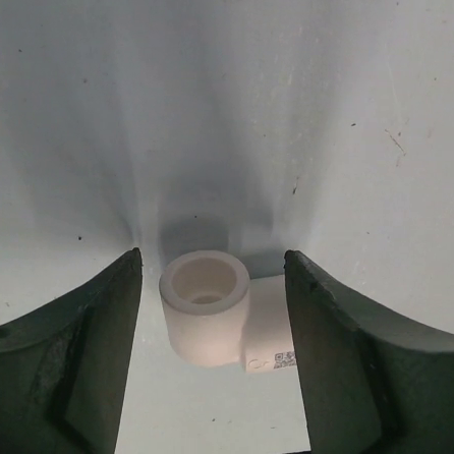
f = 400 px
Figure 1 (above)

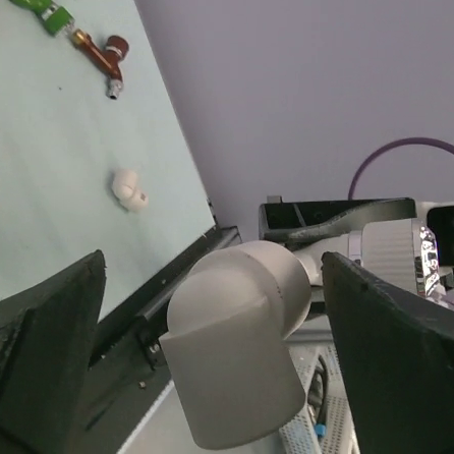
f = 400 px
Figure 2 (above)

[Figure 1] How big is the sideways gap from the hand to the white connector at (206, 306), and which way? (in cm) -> Close to 0.2 cm left.
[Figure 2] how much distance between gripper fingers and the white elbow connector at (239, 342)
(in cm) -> 4.5 cm in a straight line.
